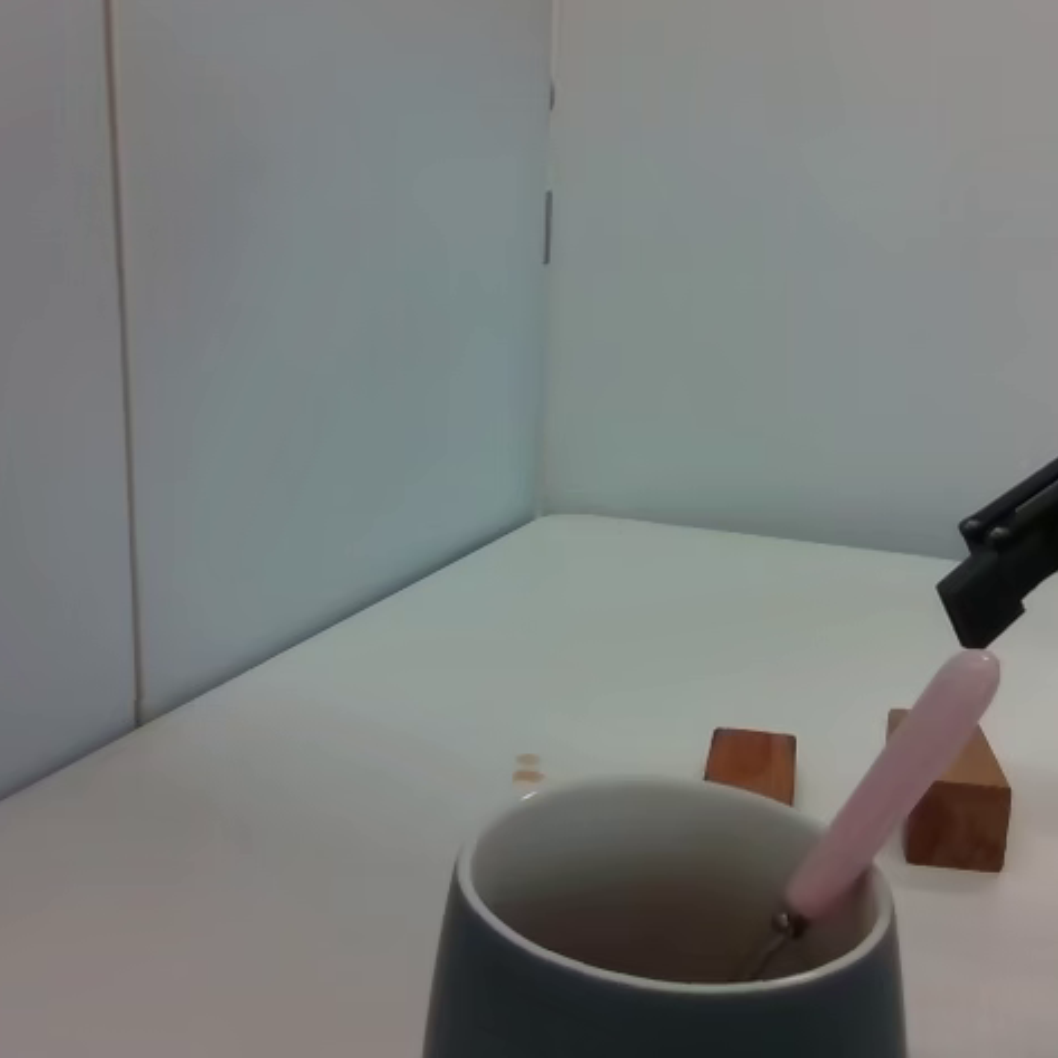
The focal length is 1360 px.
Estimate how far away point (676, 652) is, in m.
0.631
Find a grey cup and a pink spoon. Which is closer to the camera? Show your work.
Grey cup: at (826, 980), depth ≈ 22.2 cm
Pink spoon: at (940, 723), depth ≈ 26.3 cm
Compare the depths: 22.2 < 26.3
Closer to the camera: grey cup
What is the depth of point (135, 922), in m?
0.404
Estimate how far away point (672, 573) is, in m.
0.755
